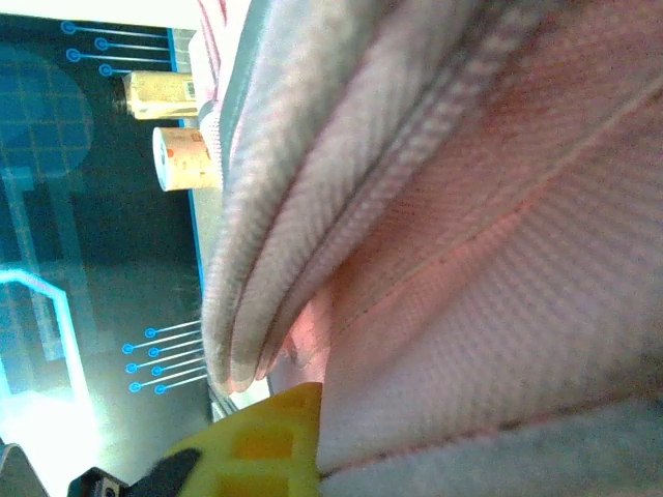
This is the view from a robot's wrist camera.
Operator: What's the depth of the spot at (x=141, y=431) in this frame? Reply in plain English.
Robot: Maybe 723 mm.
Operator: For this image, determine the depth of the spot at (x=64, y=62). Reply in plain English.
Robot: Depth: 581 mm.
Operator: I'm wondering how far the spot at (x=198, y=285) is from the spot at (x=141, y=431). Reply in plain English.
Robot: The distance is about 280 mm.
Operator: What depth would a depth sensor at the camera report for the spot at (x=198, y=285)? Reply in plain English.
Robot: That's 739 mm.
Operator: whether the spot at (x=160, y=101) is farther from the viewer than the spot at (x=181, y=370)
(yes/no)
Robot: no
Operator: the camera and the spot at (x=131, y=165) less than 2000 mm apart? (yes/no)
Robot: yes
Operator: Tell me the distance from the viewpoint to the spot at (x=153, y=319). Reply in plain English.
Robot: Maybe 706 mm.
